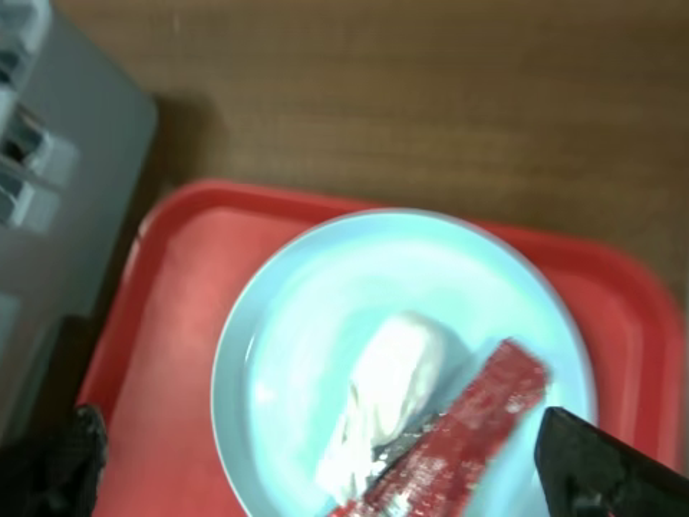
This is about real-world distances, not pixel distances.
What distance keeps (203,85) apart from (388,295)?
0.208 metres

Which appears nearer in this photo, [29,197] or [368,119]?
[29,197]

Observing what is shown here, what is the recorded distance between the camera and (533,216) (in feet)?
0.876

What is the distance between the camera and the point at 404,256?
0.257 metres

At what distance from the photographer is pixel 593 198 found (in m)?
0.264

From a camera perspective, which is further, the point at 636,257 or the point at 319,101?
the point at 319,101

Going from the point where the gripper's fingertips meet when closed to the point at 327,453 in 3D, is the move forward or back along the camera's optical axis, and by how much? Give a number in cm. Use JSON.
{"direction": "forward", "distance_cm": 14.6}

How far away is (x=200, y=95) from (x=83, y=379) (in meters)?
0.208

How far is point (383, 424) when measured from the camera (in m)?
0.230

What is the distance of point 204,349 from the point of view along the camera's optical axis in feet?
0.899

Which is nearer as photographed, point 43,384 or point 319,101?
point 43,384

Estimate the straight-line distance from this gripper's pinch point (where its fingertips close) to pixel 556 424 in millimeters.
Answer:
46

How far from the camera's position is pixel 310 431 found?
0.248 m

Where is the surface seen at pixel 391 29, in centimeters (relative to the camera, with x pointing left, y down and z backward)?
(-3.2, -15.7, -31.9)

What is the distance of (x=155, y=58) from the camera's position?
1.145 feet

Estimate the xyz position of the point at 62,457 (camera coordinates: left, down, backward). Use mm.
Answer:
(48, 34, -77)

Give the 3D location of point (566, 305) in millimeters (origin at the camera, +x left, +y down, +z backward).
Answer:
(-115, 24, -248)

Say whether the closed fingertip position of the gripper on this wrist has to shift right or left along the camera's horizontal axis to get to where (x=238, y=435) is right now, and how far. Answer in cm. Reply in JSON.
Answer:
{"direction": "left", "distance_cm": 5.1}

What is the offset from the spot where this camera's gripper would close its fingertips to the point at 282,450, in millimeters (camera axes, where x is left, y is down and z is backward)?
(28, 68, -152)

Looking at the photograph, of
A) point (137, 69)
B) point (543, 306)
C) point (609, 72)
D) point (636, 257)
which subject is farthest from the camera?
point (137, 69)

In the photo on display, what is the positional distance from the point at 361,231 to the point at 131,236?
0.526ft

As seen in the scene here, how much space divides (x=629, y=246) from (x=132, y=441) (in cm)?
29.8

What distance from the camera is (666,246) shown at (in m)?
0.251

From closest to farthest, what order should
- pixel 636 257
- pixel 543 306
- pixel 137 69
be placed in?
pixel 543 306, pixel 636 257, pixel 137 69

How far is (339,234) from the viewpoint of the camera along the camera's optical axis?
25.8 centimetres

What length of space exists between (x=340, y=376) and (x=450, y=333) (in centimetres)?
6.3

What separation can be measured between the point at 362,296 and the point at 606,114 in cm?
17.8
